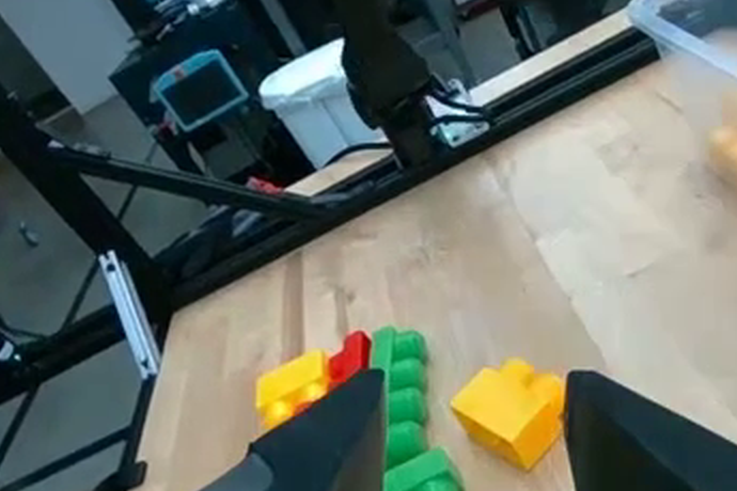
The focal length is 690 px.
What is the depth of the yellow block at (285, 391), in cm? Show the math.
True size ≈ 6.4 cm
Opposite edges: (257, 406), (328, 371)
Apparent size = sqrt((328 - 257)^2 + (406 - 371)^2) = 79 px
Depth = focal length * true size / apparent size = 690 * 6.4 / 79 = 55.9 cm
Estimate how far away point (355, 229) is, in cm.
80.6
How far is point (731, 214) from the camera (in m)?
0.53
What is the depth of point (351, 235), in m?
0.80
